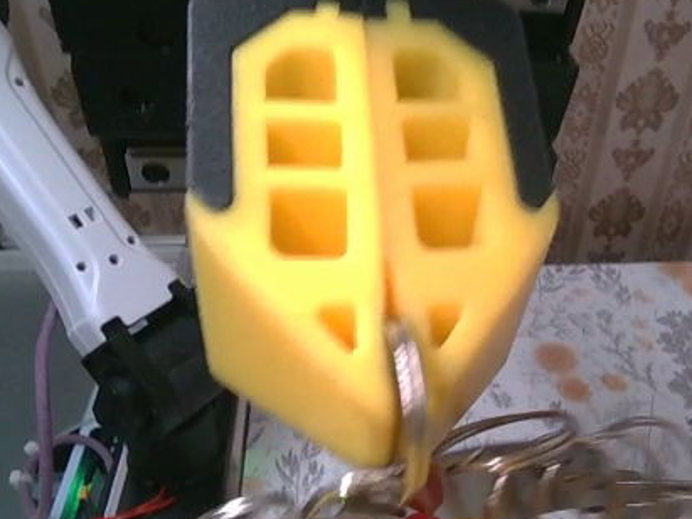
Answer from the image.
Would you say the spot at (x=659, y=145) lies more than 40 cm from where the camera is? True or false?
true

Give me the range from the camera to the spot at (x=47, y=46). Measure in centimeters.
Maybe 62 cm.

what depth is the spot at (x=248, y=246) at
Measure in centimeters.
Maybe 8 cm.

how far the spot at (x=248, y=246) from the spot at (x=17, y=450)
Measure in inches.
I get 20 in.

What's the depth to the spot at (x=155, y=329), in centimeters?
Approximately 41 cm.

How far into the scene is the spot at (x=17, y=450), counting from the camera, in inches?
Close to 20 in.

